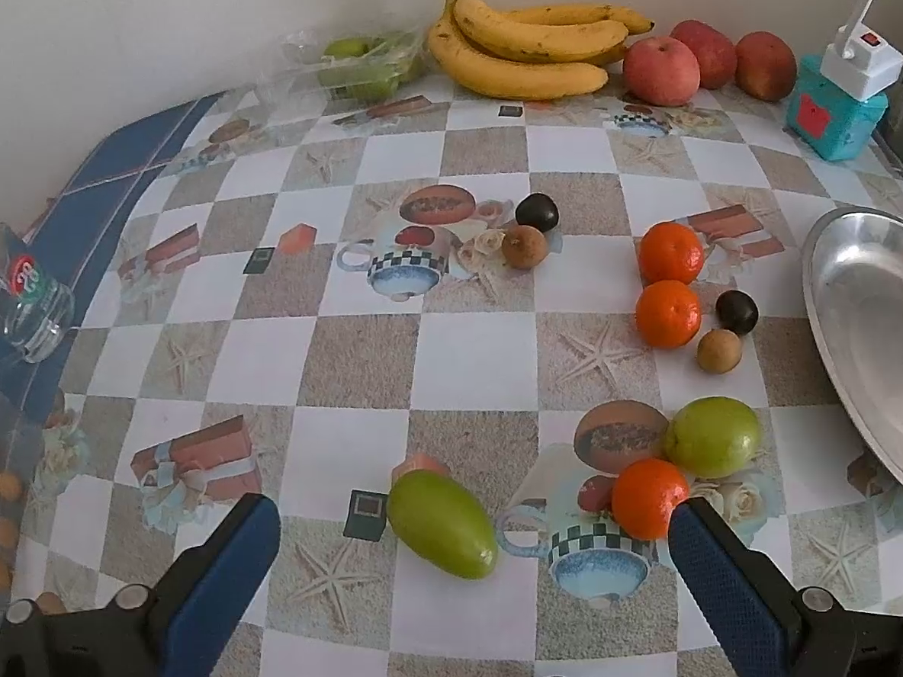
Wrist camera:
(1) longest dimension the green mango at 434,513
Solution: 5.4 centimetres.
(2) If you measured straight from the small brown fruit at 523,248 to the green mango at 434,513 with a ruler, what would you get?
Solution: 15.9 centimetres.
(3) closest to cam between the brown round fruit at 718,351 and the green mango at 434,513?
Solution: The green mango.
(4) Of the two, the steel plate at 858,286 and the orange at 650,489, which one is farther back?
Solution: The steel plate.
